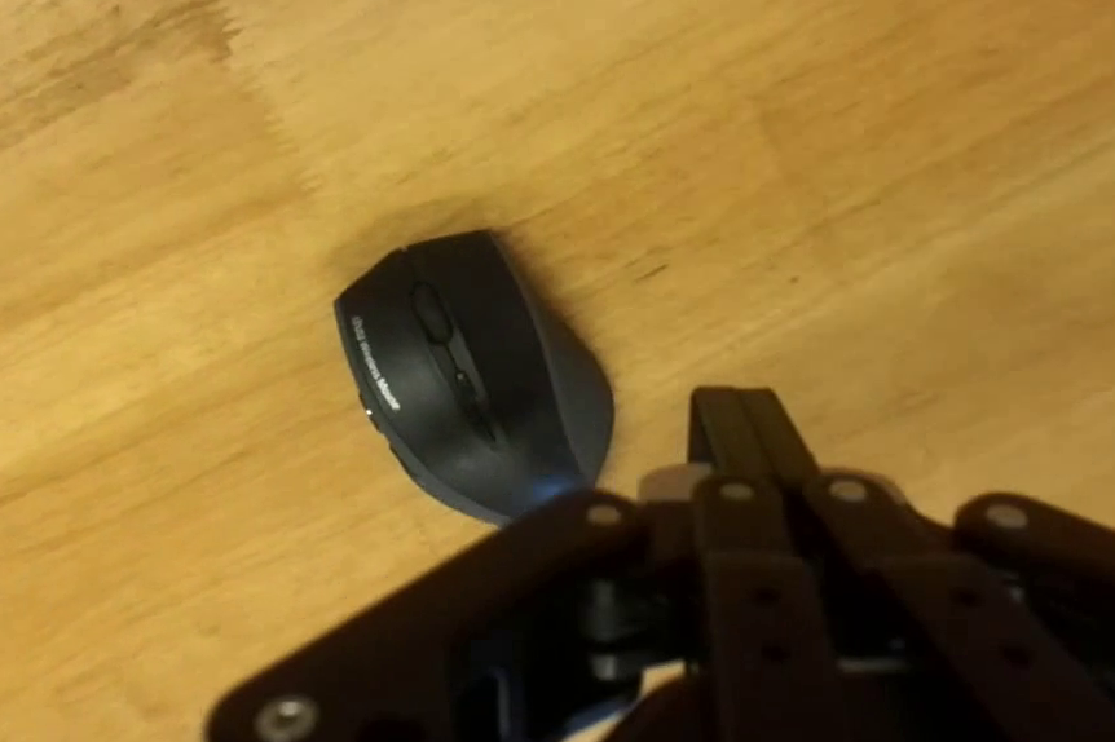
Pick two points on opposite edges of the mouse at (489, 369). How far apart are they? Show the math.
Physical span ≈ 6.5 cm
Endpoints: (392, 449), (556, 316)
Apparent span = √((556 − 392)² + (449 − 316)²) = 211 px
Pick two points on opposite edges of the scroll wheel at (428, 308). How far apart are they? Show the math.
Physical span ≈ 1.9 cm
Endpoints: (417, 285), (444, 342)
Apparent span = √((444 − 417)² + (342 − 285)²) = 63 px
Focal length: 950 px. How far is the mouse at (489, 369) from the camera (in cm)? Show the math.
Distance from the camera = focal length × physical span ÷ apparent span = 950 × 6.5 ÷ 211 = 29.3 cm
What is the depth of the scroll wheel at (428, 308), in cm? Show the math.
Distance from the camera = focal length × physical span ÷ apparent span = 950 × 1.9 ÷ 63 = 28.7 cm
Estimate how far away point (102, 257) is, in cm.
28.5
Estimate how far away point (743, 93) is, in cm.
29.3
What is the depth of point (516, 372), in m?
0.283
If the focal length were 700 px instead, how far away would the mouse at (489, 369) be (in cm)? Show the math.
Distance from the camera = focal length × physical span ÷ apparent span = 700 × 6.5 ÷ 211 = 21.6 cm
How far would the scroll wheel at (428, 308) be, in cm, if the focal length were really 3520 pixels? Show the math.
Distance from the camera = focal length × physical span ÷ apparent span = 3520 × 1.9 ÷ 63 = 106.2 cm
